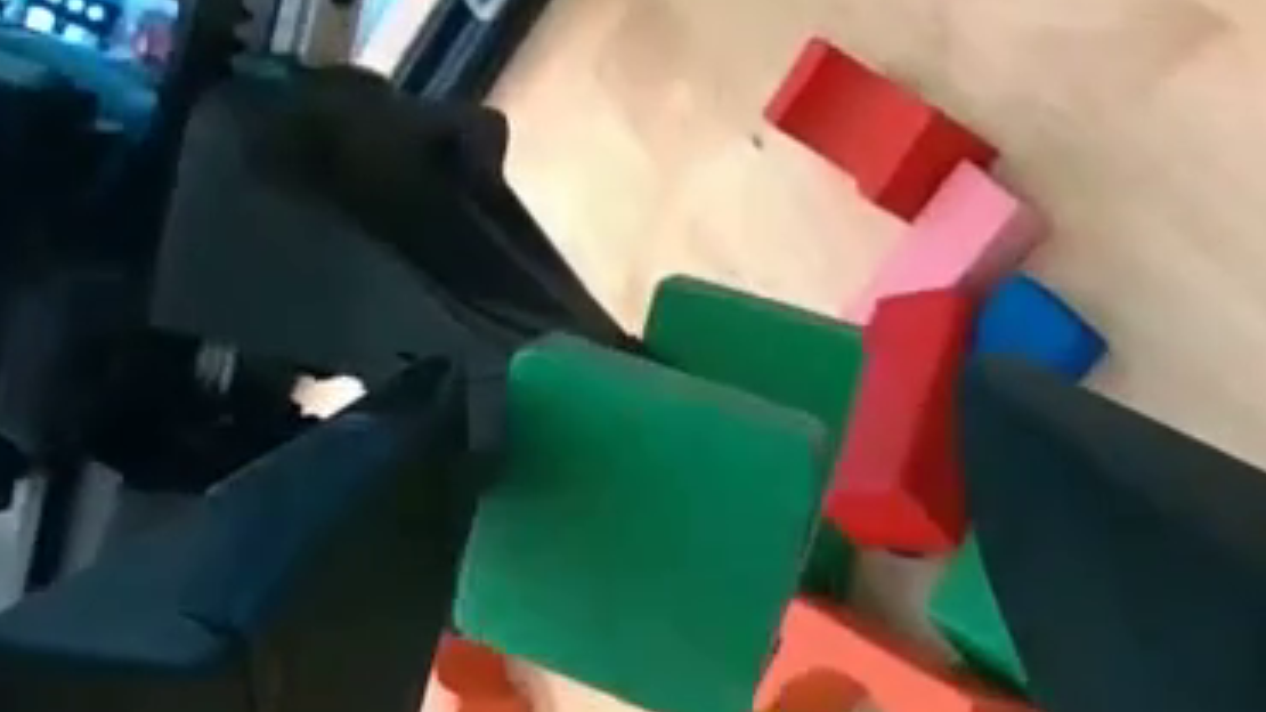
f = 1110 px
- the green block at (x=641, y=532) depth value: 4.0 in
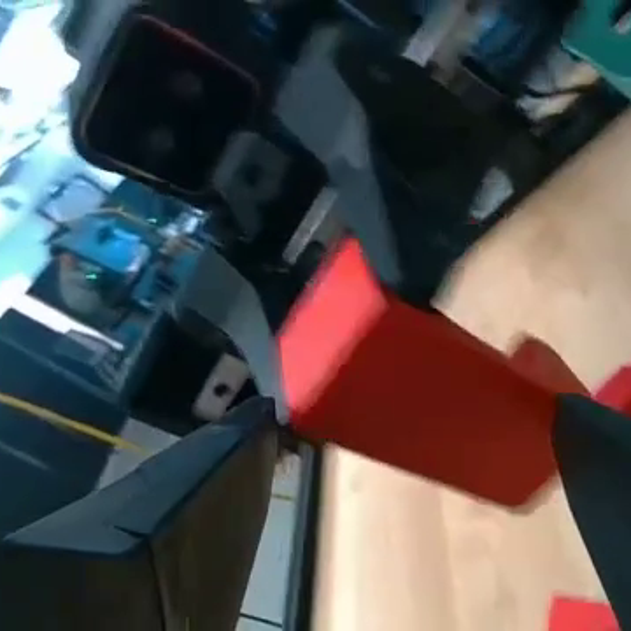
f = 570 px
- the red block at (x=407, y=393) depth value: 4.0 in
